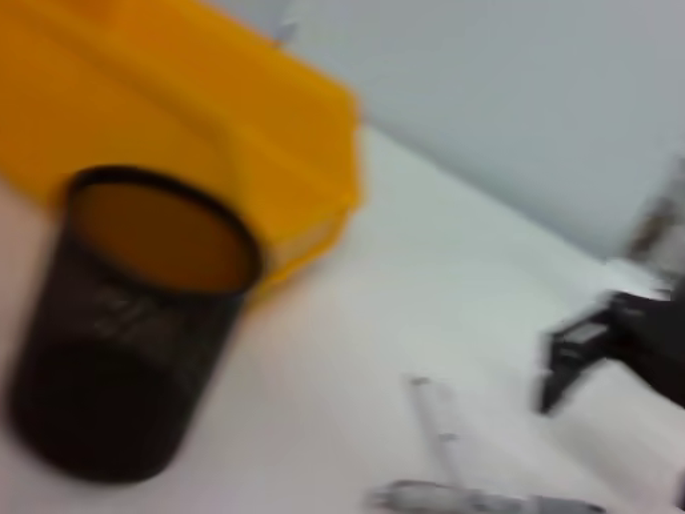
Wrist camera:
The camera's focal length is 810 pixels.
The depth at the pen holder at (131, 321) is 29.3 cm.
The object referred to as the pen holder at (131, 321) is roughly 12.6 cm long.
The real-world width of the pen holder at (131, 321) is close to 7.5 cm.
